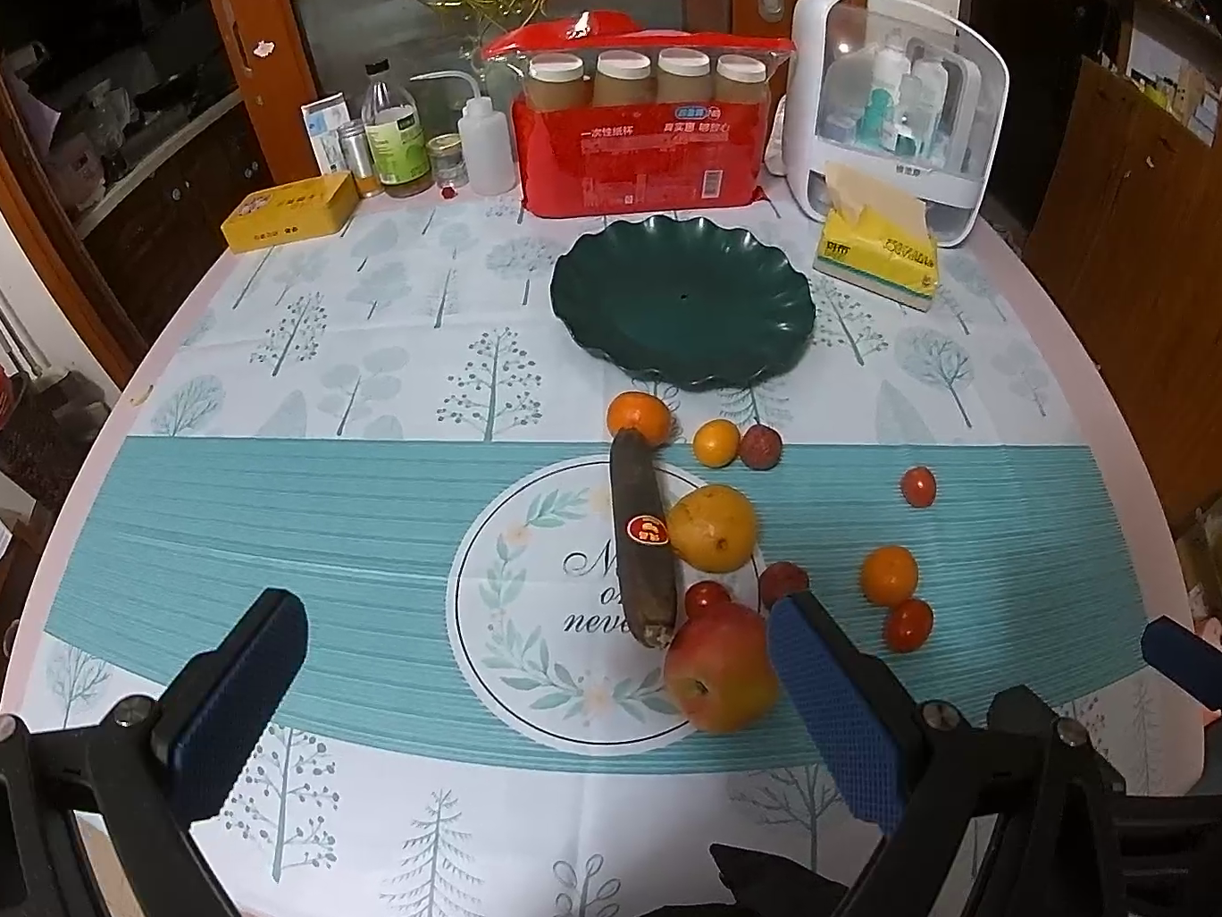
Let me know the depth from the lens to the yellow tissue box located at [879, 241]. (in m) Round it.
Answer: 0.45 m
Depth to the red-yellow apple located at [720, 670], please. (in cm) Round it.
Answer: 24 cm
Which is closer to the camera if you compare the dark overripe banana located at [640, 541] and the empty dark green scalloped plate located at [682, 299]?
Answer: the dark overripe banana
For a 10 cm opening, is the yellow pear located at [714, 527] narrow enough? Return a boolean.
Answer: true
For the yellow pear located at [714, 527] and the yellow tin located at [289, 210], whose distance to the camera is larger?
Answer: the yellow tin
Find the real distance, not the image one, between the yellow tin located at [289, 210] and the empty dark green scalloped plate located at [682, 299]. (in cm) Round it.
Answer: 51 cm
